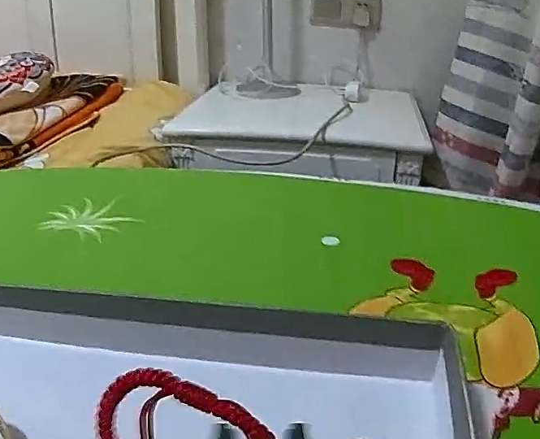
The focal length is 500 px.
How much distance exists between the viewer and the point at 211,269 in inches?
10.76

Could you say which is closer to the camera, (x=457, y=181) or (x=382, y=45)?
(x=457, y=181)

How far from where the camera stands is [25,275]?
0.892ft

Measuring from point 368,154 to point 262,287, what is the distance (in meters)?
0.72

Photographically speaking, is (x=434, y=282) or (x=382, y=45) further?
(x=382, y=45)

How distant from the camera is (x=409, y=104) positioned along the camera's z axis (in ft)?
3.73

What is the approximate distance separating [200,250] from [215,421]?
0.13m

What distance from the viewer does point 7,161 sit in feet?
2.95

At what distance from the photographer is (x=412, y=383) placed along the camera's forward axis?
7.49 inches

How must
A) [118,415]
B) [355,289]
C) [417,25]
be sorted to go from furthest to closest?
[417,25] > [355,289] > [118,415]

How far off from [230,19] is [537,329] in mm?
1194

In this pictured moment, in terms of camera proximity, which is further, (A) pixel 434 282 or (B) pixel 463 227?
(B) pixel 463 227

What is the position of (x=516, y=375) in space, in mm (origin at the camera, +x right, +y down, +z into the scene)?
(113, 66, 200)

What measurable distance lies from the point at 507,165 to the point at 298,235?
2.018 feet

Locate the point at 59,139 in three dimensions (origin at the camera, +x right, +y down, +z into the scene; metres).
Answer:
(-0.443, -0.185, 1.001)

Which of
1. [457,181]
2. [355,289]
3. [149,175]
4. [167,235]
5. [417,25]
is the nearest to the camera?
[355,289]

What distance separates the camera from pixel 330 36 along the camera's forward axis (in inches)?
48.27

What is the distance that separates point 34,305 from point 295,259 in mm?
142

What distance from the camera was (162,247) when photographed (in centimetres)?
29.3

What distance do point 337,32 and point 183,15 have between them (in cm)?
39.0

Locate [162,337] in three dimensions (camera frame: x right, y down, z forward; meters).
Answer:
(-0.045, 0.049, 0.202)

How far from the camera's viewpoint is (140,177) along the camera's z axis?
38.0 centimetres

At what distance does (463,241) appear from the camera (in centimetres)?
30.0
